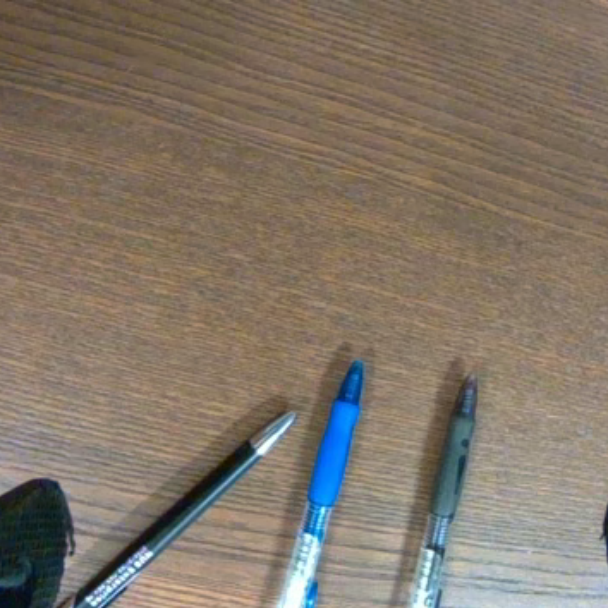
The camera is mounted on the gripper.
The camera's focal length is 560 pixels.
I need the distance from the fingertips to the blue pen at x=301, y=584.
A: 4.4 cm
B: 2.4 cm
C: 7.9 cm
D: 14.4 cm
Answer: D
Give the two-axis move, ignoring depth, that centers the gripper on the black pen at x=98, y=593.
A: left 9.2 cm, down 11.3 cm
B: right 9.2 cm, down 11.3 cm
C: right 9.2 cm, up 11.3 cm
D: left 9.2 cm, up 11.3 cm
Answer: A
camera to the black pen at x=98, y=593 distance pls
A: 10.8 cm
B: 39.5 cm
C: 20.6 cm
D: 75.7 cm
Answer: C
